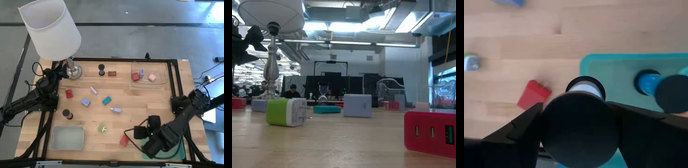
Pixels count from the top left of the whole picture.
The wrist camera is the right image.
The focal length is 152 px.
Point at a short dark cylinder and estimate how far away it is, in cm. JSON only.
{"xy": [580, 123], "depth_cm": 8.5}
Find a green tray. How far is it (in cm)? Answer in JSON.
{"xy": [618, 74], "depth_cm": 27.9}
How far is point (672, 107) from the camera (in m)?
0.17
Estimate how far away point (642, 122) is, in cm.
6.7
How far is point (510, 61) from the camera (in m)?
0.32
